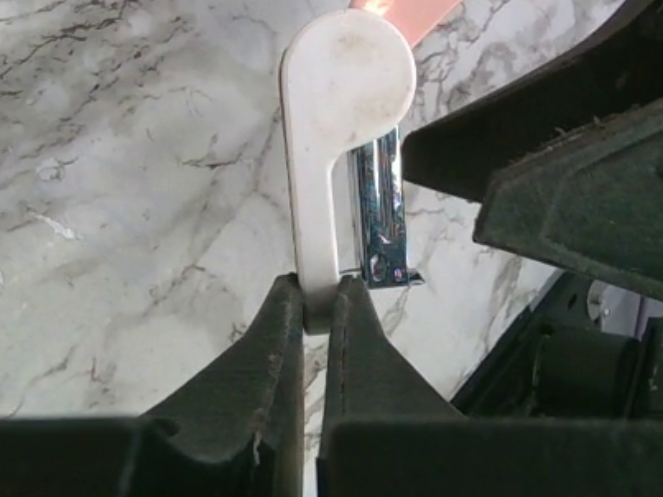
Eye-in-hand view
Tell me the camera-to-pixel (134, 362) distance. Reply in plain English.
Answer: From the viewpoint of this photo, pixel (134, 362) is 25.1 centimeters away.
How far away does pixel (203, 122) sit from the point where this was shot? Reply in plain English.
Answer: The range from the camera to pixel (203, 122) is 26.2 centimeters.
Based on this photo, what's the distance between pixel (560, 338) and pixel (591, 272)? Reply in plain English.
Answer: The distance from pixel (560, 338) to pixel (591, 272) is 34.9 centimeters.
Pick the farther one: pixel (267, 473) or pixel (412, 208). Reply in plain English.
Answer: Seen from the camera, of pixel (267, 473) and pixel (412, 208) the further one is pixel (412, 208).
